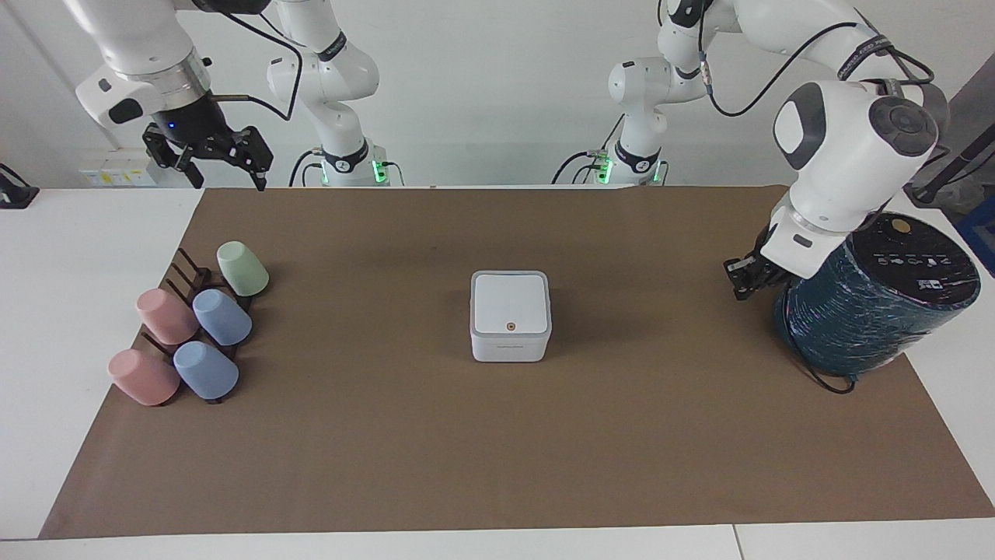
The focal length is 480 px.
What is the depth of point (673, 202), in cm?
121.5
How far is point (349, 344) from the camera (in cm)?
96.8
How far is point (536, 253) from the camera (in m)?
1.118
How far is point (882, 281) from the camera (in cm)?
77.6
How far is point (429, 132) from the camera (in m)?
1.858
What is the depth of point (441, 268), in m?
1.088
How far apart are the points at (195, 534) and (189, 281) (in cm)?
51.1
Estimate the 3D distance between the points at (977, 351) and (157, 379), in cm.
161.7
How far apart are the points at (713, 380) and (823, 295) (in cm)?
25.0
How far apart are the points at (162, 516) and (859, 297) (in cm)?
121.6
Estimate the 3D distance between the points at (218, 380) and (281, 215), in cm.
46.4
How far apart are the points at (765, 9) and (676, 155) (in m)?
1.403
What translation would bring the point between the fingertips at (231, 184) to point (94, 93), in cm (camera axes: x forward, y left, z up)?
-20.1, 3.4, 5.7
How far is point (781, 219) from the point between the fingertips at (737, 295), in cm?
22.1
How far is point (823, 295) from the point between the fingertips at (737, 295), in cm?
22.3
